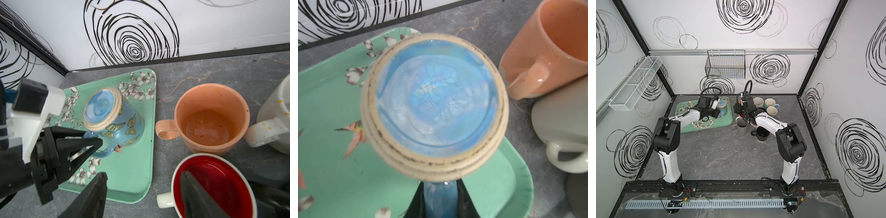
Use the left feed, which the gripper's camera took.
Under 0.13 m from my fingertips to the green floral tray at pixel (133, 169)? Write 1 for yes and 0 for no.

0

